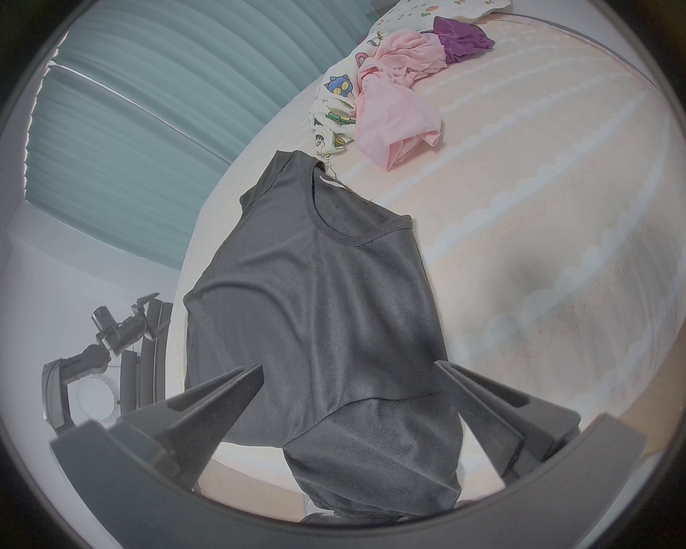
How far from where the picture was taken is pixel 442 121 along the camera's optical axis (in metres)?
0.166

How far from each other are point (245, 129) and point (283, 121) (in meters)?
0.827

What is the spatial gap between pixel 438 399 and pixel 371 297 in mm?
89

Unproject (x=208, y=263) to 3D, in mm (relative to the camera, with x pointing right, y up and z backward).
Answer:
(-405, 36, -484)

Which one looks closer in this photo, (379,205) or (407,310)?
(407,310)

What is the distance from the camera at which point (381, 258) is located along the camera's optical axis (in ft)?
0.505

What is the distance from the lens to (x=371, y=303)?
0.146 m

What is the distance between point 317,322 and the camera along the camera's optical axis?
173mm

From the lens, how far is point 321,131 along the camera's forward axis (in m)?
0.255

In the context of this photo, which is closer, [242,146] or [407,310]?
[407,310]

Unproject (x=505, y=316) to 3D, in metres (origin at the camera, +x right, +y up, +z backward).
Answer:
(0.105, -0.027, -0.094)

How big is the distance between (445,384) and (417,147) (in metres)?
0.225

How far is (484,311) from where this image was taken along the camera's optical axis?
0.338 feet

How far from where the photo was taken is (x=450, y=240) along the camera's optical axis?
5.15 inches

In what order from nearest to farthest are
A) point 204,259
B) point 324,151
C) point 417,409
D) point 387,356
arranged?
point 417,409, point 387,356, point 324,151, point 204,259

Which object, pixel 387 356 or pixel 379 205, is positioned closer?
pixel 387 356

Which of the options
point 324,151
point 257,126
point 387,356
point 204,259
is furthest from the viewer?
point 257,126

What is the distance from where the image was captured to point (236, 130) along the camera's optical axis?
3.462ft

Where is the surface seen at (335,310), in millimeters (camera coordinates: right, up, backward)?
(-6, -31, -165)

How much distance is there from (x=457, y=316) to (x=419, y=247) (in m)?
0.062

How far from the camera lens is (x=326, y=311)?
0.170 metres

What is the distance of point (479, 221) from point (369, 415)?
16.6cm

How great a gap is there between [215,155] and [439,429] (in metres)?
1.843
